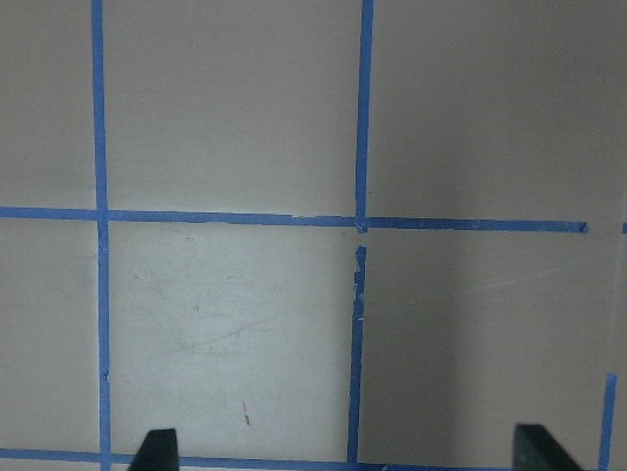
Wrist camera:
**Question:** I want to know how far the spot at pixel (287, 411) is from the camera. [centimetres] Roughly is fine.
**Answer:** Around 53 centimetres

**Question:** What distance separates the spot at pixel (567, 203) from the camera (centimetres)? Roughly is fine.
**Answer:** Around 50 centimetres

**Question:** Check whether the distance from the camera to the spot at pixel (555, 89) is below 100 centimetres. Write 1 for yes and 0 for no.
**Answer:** 1

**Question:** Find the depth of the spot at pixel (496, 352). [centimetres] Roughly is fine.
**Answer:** Around 52 centimetres

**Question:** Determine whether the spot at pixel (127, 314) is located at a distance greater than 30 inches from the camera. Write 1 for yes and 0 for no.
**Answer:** 0

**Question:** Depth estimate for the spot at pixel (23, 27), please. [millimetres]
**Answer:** Around 486 millimetres

